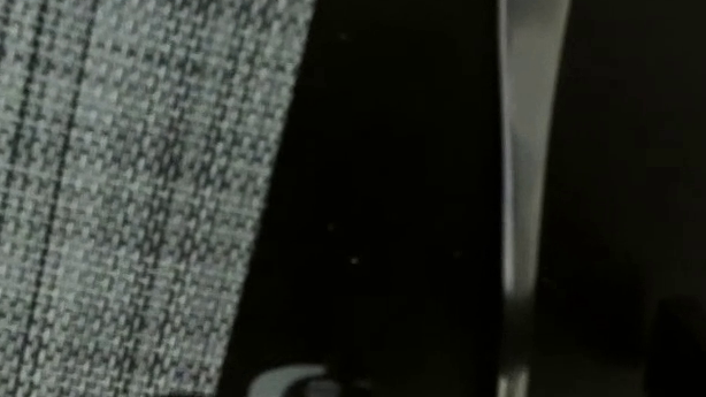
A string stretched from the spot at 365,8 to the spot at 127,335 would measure 7.7 centimeters.
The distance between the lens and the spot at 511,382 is 17.2 centimeters.
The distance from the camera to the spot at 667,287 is 17.3 centimeters.
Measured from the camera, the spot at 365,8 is 15.9 centimeters away.
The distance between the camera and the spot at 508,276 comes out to 16.9 centimeters.
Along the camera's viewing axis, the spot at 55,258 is 15.9 centimeters out.
